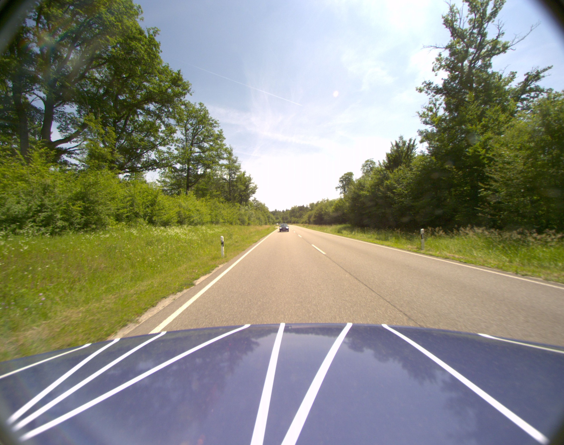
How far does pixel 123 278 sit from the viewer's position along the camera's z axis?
7126 mm

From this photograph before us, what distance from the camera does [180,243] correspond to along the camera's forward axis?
1276 cm

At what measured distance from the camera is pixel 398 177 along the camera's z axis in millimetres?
21755

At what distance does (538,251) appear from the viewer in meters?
6.39

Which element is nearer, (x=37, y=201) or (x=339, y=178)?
(x=37, y=201)

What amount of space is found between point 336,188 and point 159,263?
70670mm

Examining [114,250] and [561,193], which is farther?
[561,193]

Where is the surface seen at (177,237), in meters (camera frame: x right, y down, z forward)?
(-7.22, 0.89, 13.49)

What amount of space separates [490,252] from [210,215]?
25.1 metres

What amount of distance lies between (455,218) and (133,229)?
22675 mm

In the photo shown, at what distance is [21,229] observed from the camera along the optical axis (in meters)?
7.10

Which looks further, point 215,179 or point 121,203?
point 215,179

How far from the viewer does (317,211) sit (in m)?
70.5

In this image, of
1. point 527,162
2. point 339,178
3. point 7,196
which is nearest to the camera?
point 7,196

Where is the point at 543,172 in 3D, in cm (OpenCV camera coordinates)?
(1218, -244, 927)

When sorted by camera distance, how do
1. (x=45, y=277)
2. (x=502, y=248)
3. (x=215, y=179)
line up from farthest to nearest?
(x=215, y=179) → (x=502, y=248) → (x=45, y=277)

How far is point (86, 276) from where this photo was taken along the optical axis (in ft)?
20.9

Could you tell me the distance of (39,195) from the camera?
302 inches

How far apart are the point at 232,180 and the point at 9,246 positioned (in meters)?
43.3

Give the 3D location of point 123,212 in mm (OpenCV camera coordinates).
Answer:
(-9564, -740, 11872)

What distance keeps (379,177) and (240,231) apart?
20541mm

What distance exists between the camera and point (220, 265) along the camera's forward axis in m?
8.08

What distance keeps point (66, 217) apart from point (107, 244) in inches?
72.4
